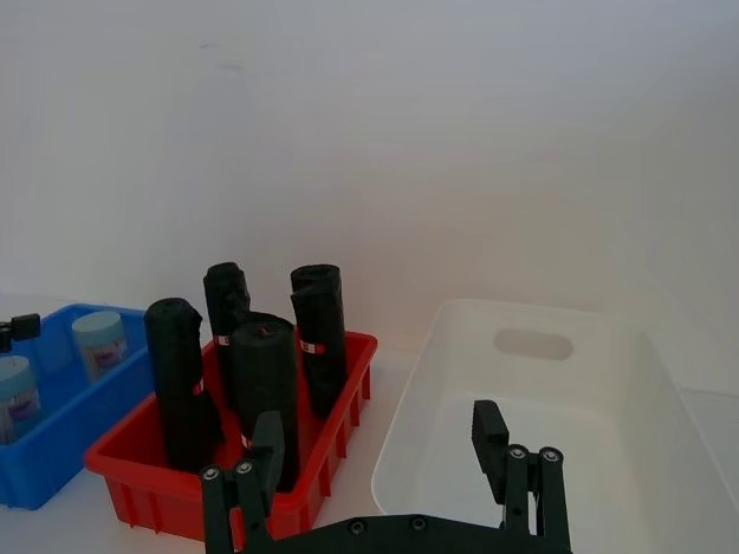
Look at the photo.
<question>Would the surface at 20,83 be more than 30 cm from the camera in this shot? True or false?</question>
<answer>true</answer>
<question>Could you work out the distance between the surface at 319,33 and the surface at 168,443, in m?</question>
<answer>0.440</answer>
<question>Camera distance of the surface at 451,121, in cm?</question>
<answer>50.0</answer>
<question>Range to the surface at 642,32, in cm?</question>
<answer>42.5</answer>
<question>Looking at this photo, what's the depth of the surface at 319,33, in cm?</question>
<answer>50.5</answer>
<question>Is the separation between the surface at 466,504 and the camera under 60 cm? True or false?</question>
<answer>true</answer>
